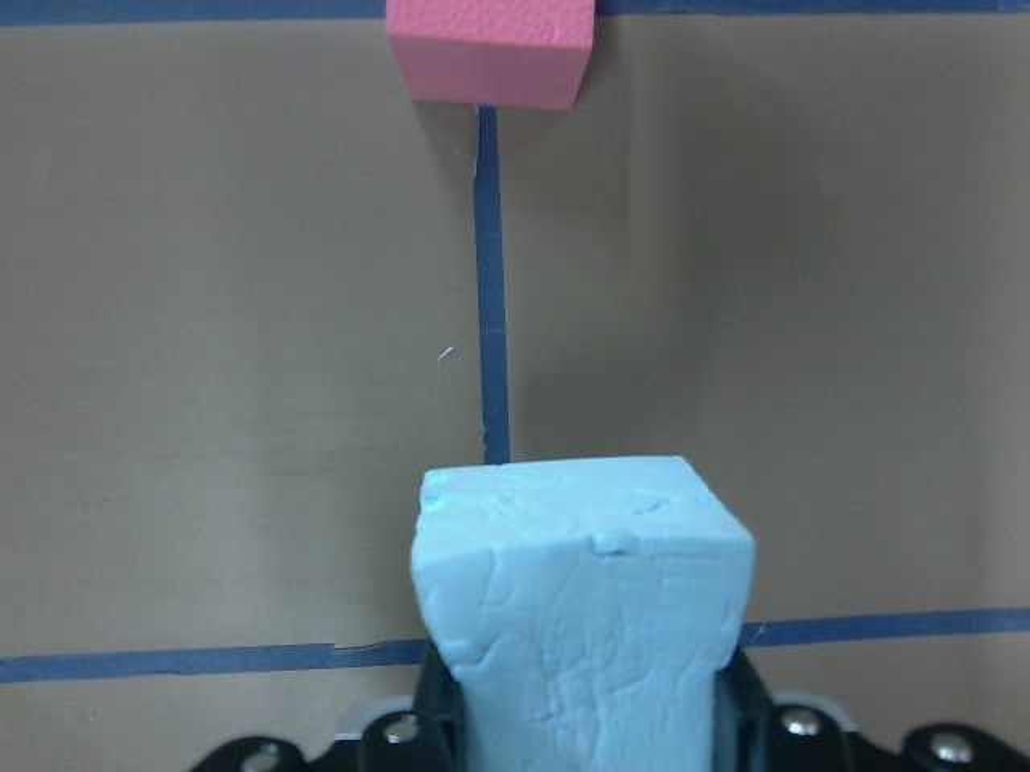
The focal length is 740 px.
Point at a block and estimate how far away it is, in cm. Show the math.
Pixel: (581, 586)
Opposite edges: (422, 614), (741, 614)
Span in pixels = 741 − 422 = 319 px
Actual span ≈ 6.0 cm
Depth = focal length × actual span ÷ span in pixels = 740 × 6.0 ÷ 319 = 13.9 cm
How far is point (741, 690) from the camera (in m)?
0.124
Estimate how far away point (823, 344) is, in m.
0.291
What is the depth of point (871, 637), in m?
0.303
